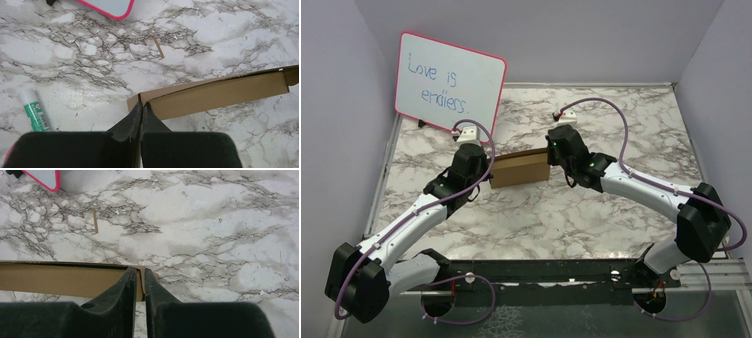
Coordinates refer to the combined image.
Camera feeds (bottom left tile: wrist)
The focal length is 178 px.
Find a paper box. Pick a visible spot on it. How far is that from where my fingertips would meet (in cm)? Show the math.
Where the fingertips would meet: at (140, 272), depth ≈ 14.9 cm
Paper box: at (46, 279), depth ≈ 18.4 cm
Forward = object depth - fingertip depth = 18.4 - 14.9 = 3.5 cm
Right of the fingertips ≈ -10.0 cm
Down from the fingertips ≈ 1.2 cm
Total distance = √(forward² + right² + down²) = √(3.5² + (-10.0)² + 1.2²) = 10.7 cm
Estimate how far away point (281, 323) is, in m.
0.27
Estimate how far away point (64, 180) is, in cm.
36.1
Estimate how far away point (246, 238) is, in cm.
29.5
